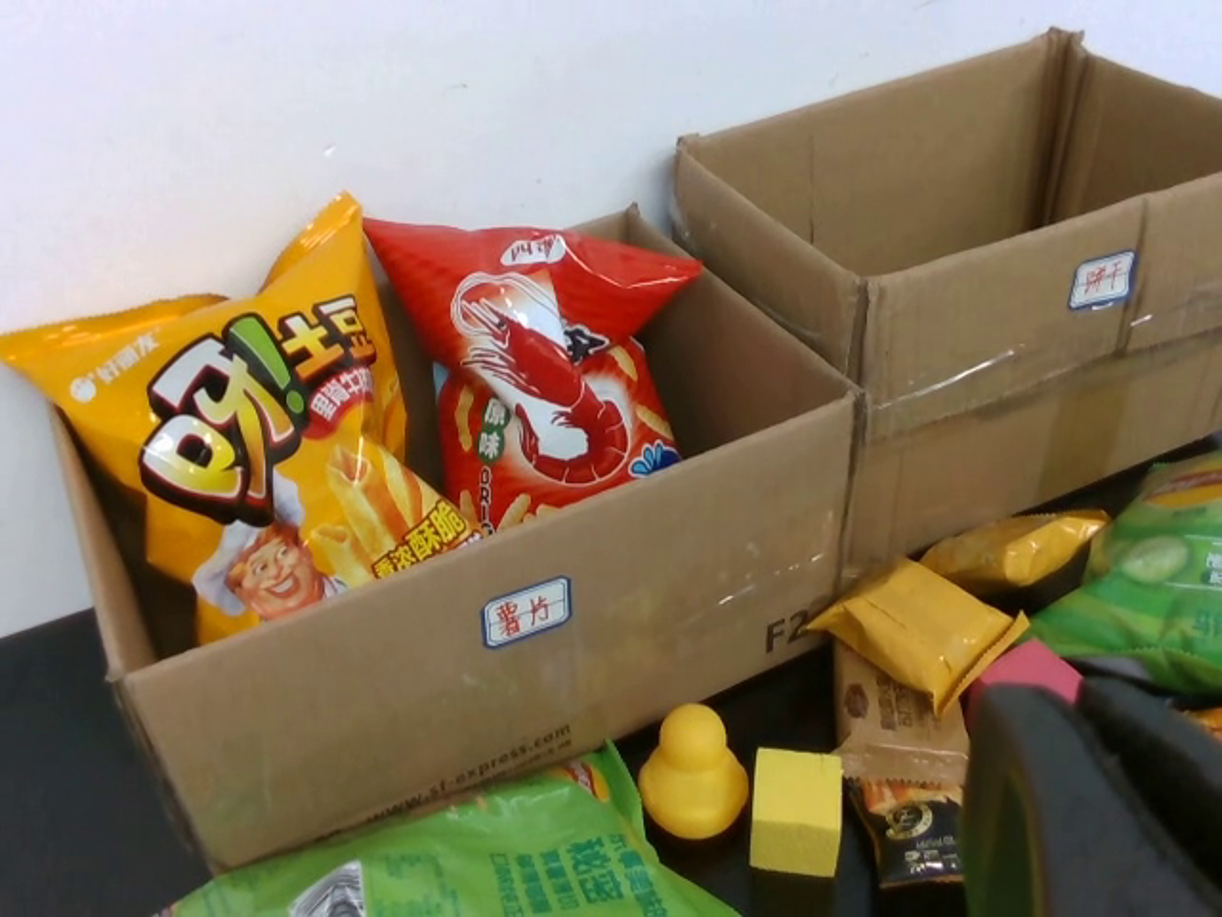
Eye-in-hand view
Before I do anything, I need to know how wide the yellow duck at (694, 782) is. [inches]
1.7 in
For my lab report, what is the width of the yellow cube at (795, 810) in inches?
1.4 in
